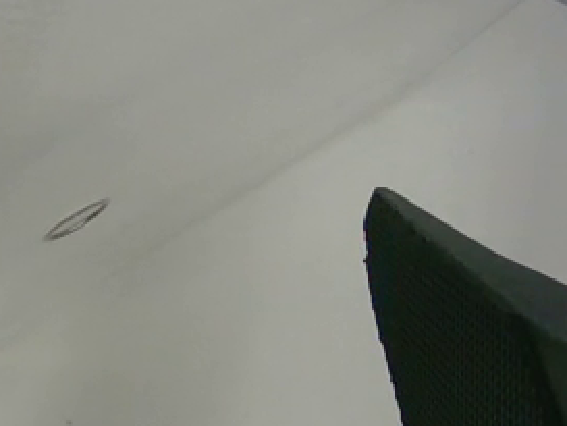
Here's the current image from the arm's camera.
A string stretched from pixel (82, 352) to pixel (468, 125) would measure 350 mm.
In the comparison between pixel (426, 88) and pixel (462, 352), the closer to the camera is pixel (462, 352).
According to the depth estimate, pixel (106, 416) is 481 mm from the camera.
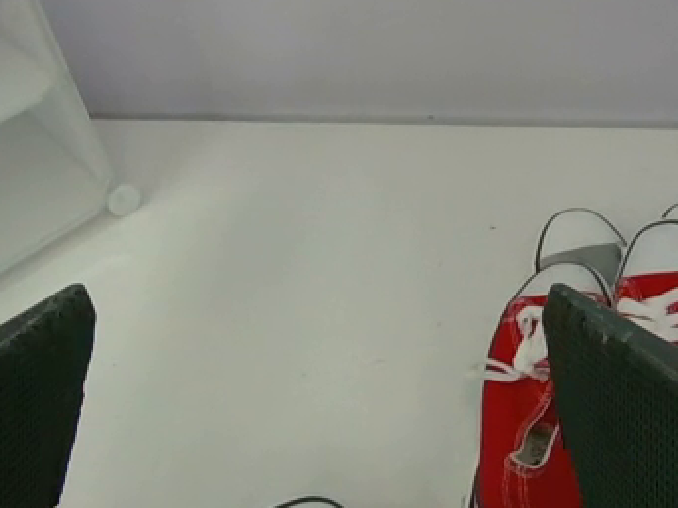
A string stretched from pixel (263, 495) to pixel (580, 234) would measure 330 mm.
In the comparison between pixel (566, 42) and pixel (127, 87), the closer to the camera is pixel (566, 42).
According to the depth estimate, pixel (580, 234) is 653 mm from the camera.
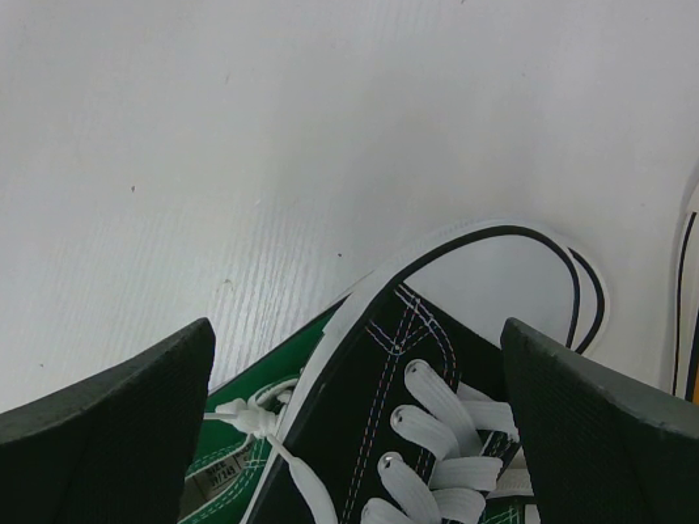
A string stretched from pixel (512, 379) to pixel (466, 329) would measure 51 mm.
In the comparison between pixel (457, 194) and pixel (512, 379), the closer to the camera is pixel (512, 379).
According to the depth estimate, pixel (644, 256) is 262 mm from the camera.
